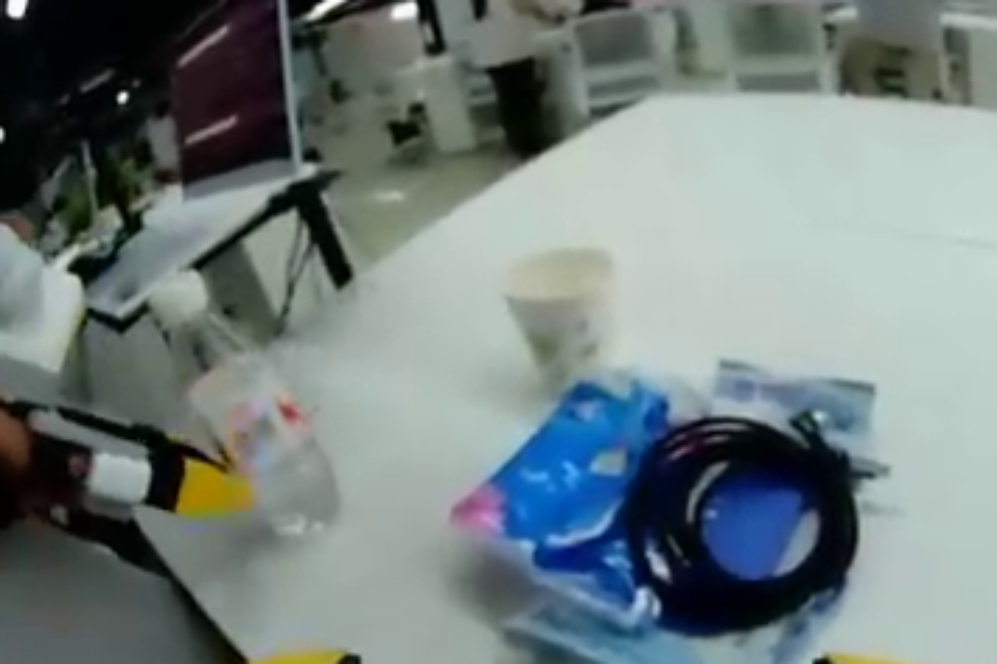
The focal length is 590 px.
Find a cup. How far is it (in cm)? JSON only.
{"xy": [572, 323], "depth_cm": 35.7}
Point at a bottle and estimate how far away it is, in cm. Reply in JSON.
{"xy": [228, 379], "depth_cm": 28.8}
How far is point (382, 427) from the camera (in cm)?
41.9
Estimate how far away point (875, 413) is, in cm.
32.3
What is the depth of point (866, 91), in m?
2.442
